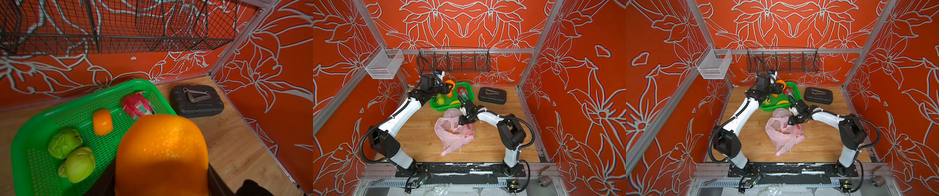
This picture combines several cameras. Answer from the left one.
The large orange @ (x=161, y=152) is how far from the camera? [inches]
The camera is 3.0 inches from the large orange @ (x=161, y=152).

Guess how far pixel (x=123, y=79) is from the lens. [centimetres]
48.7 centimetres, roughly.

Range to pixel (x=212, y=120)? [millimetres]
About 533 millimetres.

